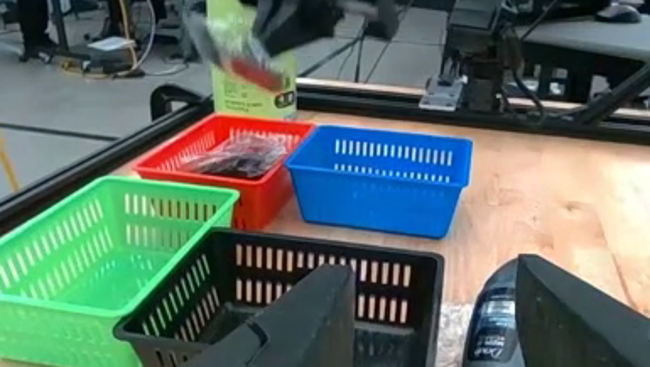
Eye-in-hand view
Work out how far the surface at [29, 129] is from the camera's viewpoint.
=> 127.0 inches
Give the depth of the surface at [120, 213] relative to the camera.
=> 17.3 inches
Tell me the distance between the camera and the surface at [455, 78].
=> 32.2 inches
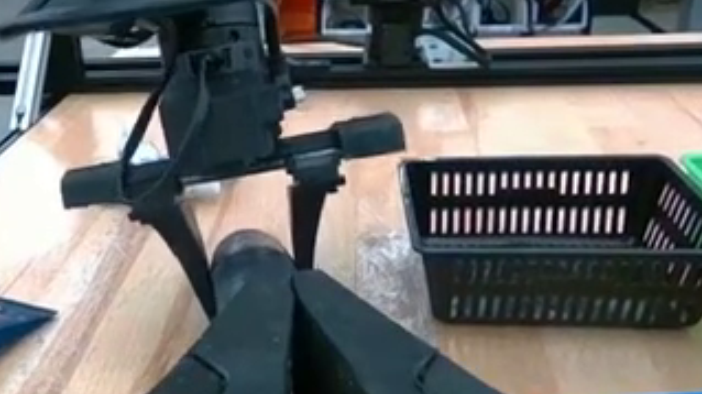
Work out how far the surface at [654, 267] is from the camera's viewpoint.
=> 14.7 inches
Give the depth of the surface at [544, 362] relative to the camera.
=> 14.8 inches
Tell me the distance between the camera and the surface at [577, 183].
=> 18.3 inches
